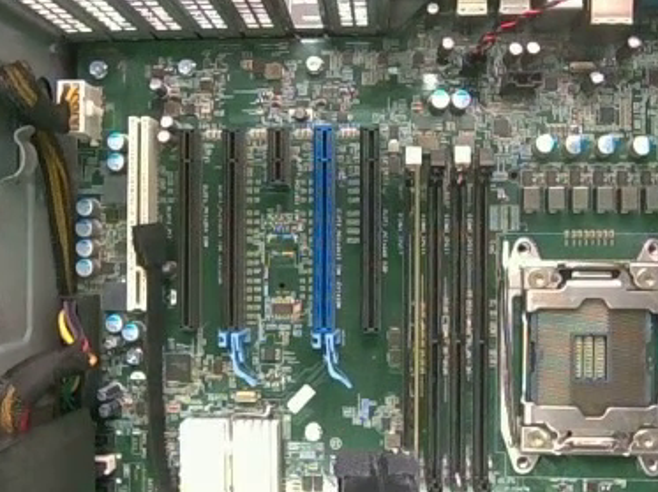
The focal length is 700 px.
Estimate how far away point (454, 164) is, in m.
0.305
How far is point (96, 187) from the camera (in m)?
0.321
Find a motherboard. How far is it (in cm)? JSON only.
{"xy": [434, 230], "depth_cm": 30.7}
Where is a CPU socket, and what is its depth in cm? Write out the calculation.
Location: (588, 362)
Edges: (589, 261), (589, 454)
Apparent size = 454 - 261 = 193 px
Physical size ≈ 8.3 cm
Distance = focal length · physical size / apparent size = 700 · 8.3 / 193 = 30.1 cm
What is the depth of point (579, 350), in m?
0.302
